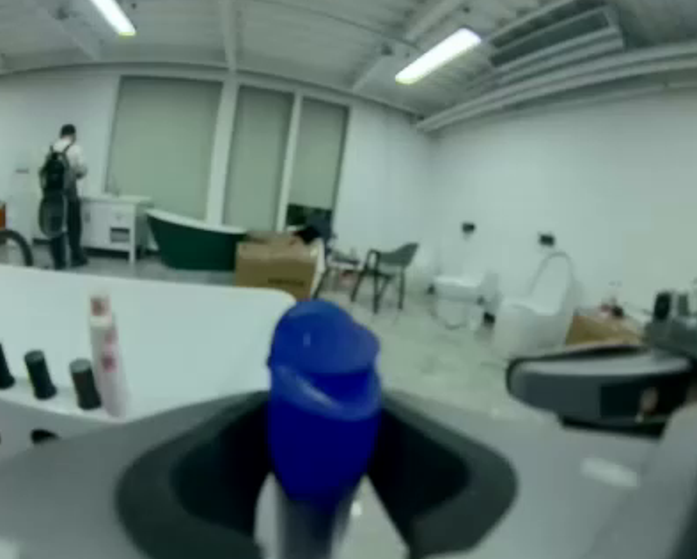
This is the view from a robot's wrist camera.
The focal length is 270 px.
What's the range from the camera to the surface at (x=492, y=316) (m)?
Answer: Approximately 3.094 m
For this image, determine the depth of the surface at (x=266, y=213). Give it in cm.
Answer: Approximately 369.0 cm
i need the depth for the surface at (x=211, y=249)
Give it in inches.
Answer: Approximately 112.9 in
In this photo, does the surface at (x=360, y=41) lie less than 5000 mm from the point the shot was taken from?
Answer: Yes
